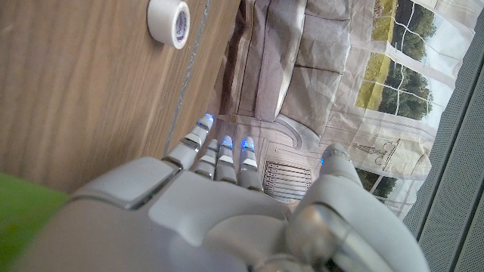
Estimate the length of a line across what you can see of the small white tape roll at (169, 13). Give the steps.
True span ≈ 4.2 cm
Edge pixels: (147, 24), (189, 24)
Span in pixels = 189 - 147 = 42 px
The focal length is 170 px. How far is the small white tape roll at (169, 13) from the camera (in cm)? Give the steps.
Depth = focal length · true span / span in pixels = 170 · 4.2 / 42 = 17.0 cm
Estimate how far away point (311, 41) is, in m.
0.53
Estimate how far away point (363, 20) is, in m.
0.54
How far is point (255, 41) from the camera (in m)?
0.54
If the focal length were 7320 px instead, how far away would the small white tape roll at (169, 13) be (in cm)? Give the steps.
Depth = focal length · true span / span in pixels = 7320 · 4.2 / 42 = 732.0 cm
